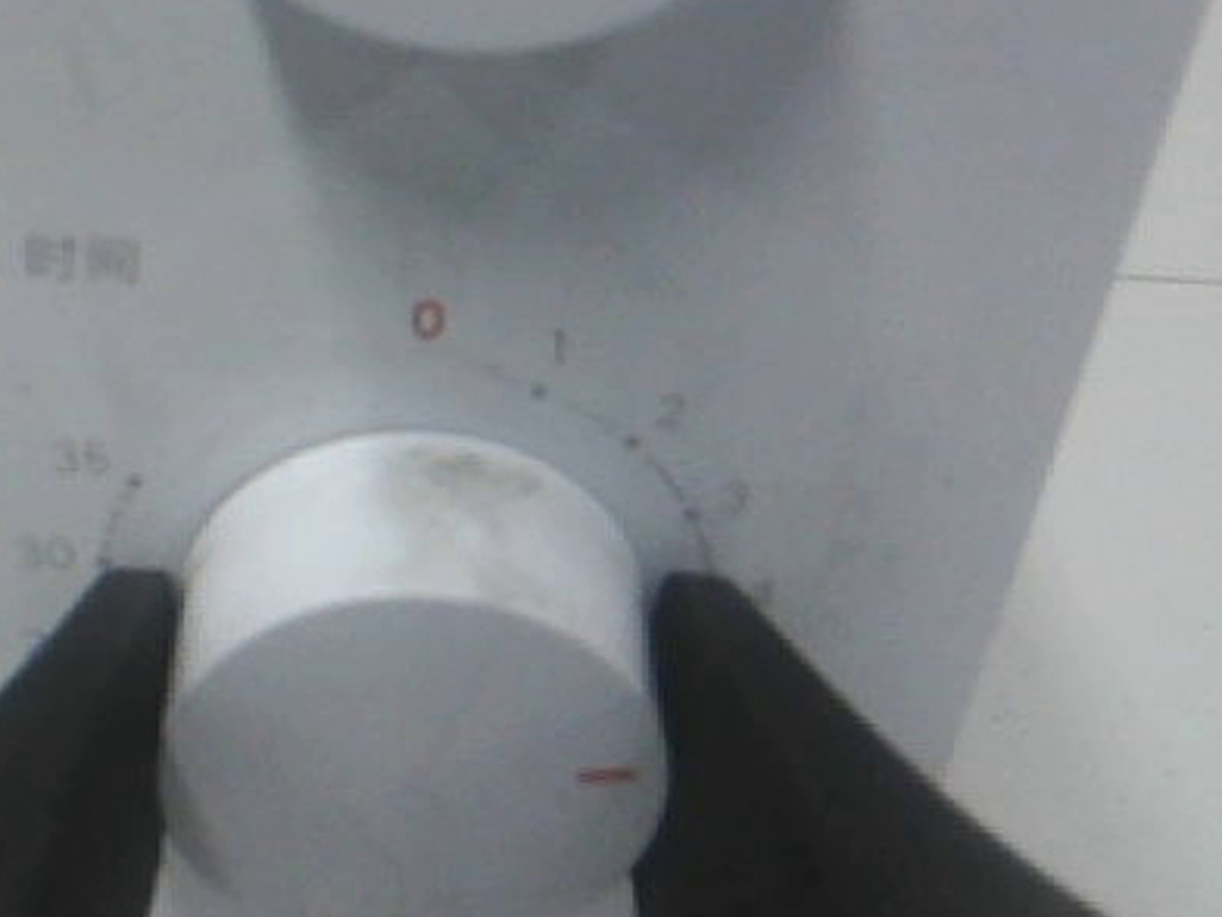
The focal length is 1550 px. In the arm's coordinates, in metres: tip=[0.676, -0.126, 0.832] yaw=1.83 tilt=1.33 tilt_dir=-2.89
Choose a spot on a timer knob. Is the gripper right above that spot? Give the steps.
Timer knob: at (400, 731)
Spot straight below the gripper: (406, 682)
Error right in the image: about -0.001 m
Error up in the image: about -0.012 m
Image right, in the arm's axes = (cos(yaw), sin(yaw)) = (cos(1.83), sin(1.83)) = (-0.256, 0.967)
Image up, in the arm's axes = (-sin(yaw), cos(yaw)) = (-0.967, -0.256)
Move = error right * image right + error up * image up = -0.001 * (-0.256, 0.967) + (-0.012) * (-0.967, -0.256) = (0.012, 0.002) m
Goal = tip + move = (0.676, -0.126) + (0.012, 0.002) = (0.688, -0.124) m
Length of the move = sqrt(0.012^2 + 0.002^2) = 0.012 m
Lined up (within 0.02 m)? 0.012 < 0.02, so yes
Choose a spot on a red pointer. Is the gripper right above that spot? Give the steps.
Red pointer: at (600, 775)
Spot straight below the gripper: (406, 682)
Error right in the image: about 0.013 m
Error up in the image: about -0.013 m
Image right, in the arm's axes = (cos(yaw), sin(yaw)) = (cos(1.83), sin(1.83)) = (-0.256, 0.967)
Image up, in the arm's axes = (-sin(yaw), cos(yaw)) = (-0.967, -0.256)
Move = error right * image right + error up * image up = 0.013 * (-0.256, 0.967) + (-0.013) * (-0.967, -0.256) = (0.009, 0.016) m
Goal = tip + move = (0.676, -0.126) + (0.009, 0.016) = (0.685, -0.110) m
Length of the move = sqrt(0.009^2 + 0.016^2) = 0.018 m
Lined up (within 0.02 m)? 0.018 < 0.02, so yes
